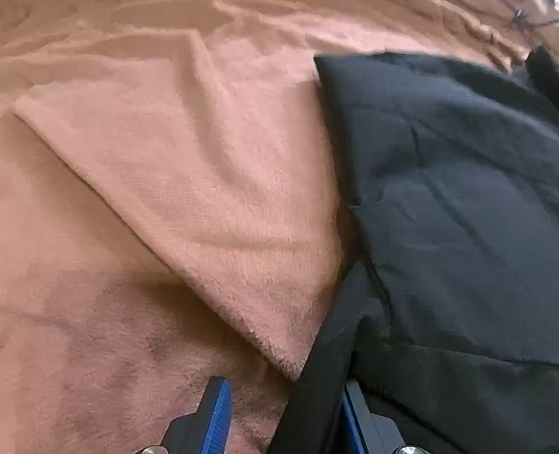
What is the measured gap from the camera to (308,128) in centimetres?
21.1

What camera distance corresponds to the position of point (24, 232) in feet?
0.487

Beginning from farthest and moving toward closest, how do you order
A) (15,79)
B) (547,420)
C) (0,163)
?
(15,79) > (0,163) > (547,420)

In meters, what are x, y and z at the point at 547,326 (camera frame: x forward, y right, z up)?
(0.123, 0.118, -0.037)

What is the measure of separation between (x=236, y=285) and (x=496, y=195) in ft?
0.475

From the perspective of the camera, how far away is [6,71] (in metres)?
0.243

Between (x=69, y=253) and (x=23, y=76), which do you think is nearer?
(x=69, y=253)

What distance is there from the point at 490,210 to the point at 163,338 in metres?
0.163

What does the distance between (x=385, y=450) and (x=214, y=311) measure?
0.082 m

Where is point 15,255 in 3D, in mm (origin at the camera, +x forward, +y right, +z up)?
(140, -126, -8)

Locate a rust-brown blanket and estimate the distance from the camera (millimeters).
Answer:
(71, 237), 149 millimeters

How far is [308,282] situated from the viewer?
145mm

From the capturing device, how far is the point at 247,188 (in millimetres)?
176

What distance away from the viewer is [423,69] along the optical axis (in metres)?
0.249

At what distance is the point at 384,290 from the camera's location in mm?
123

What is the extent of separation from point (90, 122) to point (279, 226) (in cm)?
14.0

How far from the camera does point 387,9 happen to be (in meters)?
0.349

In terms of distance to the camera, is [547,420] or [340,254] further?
[340,254]
